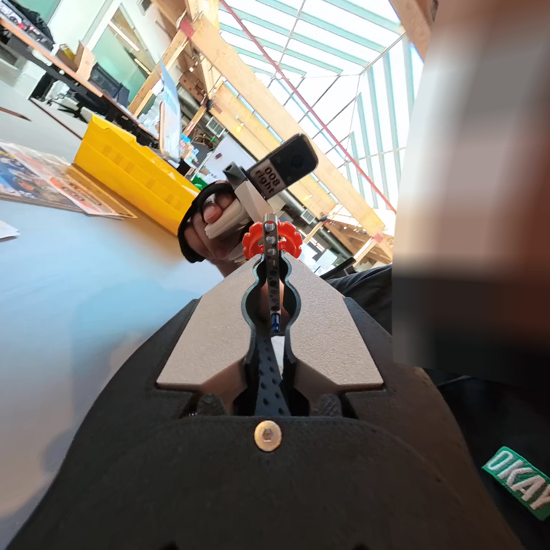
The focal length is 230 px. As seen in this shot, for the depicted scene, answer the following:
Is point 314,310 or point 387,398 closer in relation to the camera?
point 387,398

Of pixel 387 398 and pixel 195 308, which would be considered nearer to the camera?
pixel 387 398

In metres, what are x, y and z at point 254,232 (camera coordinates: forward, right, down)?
(0.143, -0.013, -0.026)

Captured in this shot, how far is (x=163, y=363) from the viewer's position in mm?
70

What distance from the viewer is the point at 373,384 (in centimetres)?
6.4

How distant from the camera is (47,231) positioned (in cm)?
25.3

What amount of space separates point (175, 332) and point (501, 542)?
0.289ft

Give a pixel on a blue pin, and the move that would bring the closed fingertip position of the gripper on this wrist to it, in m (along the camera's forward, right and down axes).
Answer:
(275, 322), offset (-0.002, 0.001, 0.046)

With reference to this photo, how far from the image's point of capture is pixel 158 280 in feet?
1.096

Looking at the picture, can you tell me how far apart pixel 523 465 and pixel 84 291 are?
41.3 centimetres

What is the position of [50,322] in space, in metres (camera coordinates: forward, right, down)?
(0.175, -0.171, 0.036)

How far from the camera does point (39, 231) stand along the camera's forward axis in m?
0.244

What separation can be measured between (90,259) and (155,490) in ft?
0.985

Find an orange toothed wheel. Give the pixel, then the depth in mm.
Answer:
(253, 241), 147 mm

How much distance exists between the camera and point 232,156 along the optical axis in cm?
373.6

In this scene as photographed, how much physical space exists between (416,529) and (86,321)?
244 mm

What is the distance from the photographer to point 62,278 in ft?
0.710

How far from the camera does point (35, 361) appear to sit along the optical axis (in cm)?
14.8

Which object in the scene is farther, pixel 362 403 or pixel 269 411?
pixel 269 411
